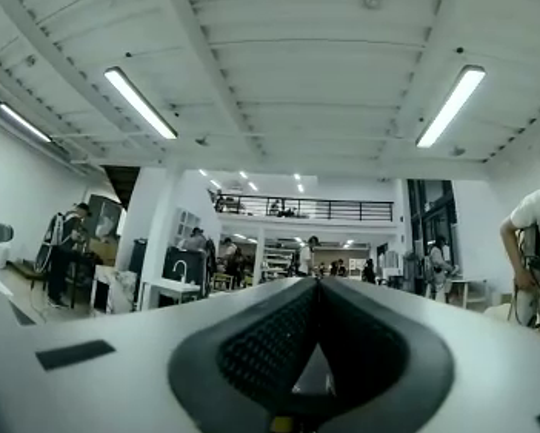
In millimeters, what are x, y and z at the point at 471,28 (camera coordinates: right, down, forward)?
(1465, -1354, 946)

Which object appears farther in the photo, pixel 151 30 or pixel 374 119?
pixel 374 119

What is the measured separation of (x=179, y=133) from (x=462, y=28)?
368.6 cm

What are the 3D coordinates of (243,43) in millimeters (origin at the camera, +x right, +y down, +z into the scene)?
(-288, -1428, 1659)

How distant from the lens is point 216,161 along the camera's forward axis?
387.0cm

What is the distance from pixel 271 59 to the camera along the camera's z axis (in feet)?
5.838

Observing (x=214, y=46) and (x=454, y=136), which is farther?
(x=454, y=136)

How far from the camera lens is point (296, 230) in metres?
4.920

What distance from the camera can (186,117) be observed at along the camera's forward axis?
9.604ft

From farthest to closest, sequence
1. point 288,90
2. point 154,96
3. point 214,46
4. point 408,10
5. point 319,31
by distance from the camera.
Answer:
point 154,96 → point 288,90 → point 214,46 → point 319,31 → point 408,10

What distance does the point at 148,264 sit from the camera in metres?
3.651

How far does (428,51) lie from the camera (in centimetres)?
123.6

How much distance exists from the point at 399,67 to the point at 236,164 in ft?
9.338

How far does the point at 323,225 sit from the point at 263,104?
3.031 m

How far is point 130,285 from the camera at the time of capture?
3.563 meters

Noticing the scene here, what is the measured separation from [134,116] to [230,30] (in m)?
2.268

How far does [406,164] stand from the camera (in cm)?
313.9

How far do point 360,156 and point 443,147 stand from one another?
4.166ft

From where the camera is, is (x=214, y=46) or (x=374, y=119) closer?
(x=214, y=46)

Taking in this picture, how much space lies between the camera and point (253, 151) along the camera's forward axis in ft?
10.754

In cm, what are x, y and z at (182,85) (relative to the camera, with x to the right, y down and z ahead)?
(-102.6, -137.4, 230.4)

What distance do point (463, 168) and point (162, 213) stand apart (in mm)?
4963

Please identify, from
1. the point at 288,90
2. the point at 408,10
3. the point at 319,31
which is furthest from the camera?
the point at 288,90
